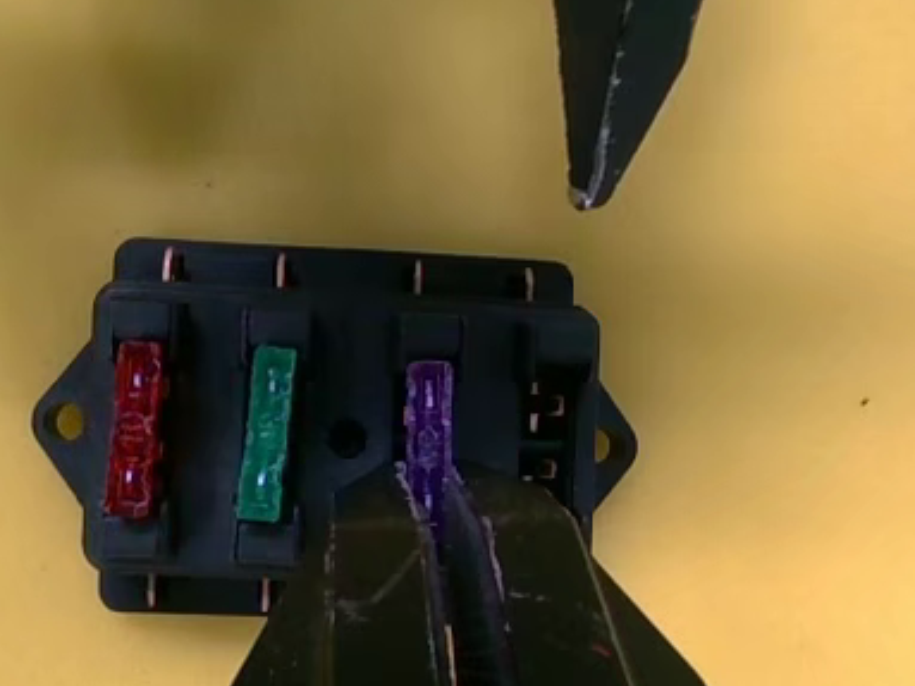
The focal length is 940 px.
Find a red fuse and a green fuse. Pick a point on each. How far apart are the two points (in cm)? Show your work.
Red fuse: at (134, 457), depth ≈ 11.9 cm
Green fuse: at (266, 438), depth ≈ 11.8 cm
Offset in the image plane ≈ 1.7 cm
Depth offset = 11.9 - 11.8 = 0.1 cm
Total distance = √(offset in the image plane² + depth offset²) = √(1.7² + 0.1²) = 1.7 cm
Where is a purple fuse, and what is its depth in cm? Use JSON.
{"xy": [431, 378], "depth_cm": 11.6}
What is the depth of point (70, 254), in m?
0.137
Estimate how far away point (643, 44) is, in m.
0.092
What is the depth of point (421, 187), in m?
0.141
